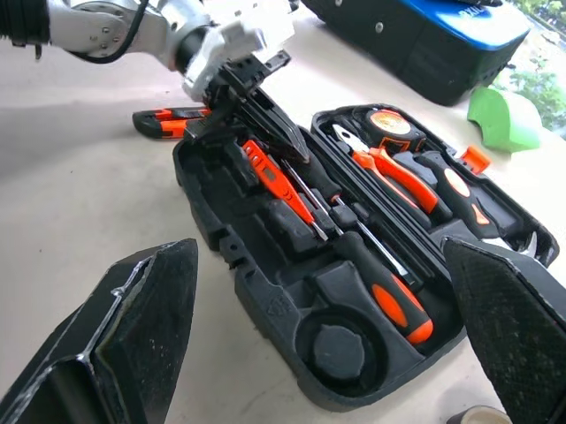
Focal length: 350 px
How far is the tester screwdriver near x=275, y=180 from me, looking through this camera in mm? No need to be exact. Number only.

295

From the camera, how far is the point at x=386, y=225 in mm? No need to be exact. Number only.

289

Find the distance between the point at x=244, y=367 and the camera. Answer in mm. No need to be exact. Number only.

215

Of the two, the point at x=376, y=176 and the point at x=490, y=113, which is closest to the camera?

point at x=376, y=176

